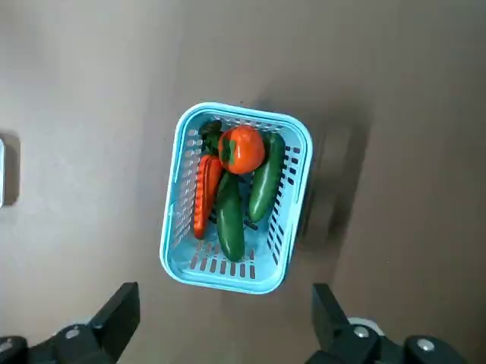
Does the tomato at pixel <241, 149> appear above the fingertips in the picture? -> yep
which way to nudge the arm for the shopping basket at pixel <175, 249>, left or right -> left
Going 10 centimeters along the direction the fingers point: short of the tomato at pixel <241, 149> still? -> yep
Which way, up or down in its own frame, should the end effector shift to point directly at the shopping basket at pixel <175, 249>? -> down
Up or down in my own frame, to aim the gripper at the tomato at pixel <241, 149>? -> up
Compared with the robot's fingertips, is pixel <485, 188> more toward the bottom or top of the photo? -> top
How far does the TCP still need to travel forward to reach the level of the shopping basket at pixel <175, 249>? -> 12.8 inches
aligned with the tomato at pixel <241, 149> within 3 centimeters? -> nope
